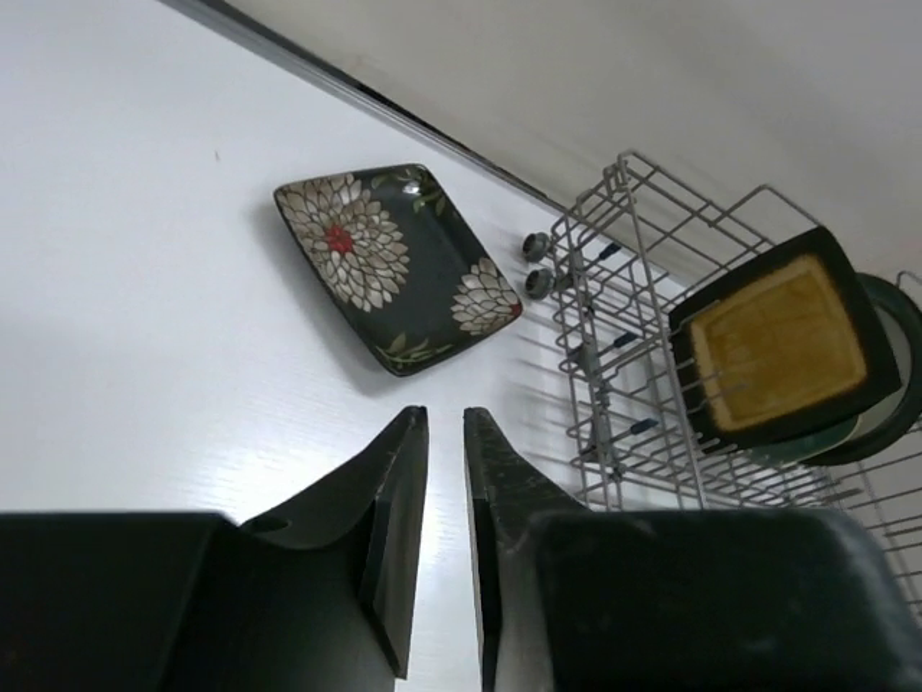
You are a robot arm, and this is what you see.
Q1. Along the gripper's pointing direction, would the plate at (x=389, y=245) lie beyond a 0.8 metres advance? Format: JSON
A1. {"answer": false}

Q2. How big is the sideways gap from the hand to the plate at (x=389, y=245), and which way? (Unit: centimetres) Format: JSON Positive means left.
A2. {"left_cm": 6.3}

